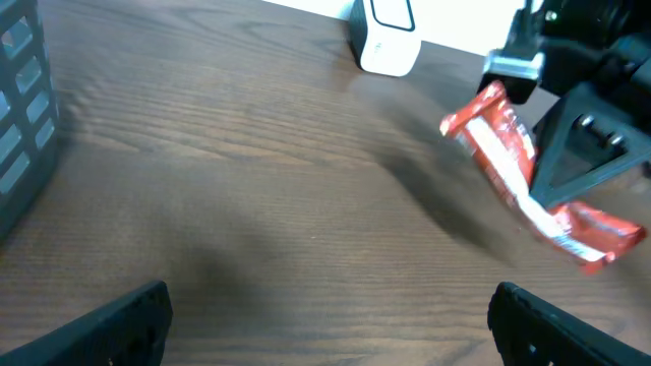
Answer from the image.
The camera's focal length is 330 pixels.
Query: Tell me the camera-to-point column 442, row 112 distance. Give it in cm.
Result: About 49.4 cm
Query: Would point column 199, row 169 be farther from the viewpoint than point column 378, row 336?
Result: Yep
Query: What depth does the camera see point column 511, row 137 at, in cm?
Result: About 22.4 cm
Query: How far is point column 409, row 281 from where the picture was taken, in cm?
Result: About 29.7 cm
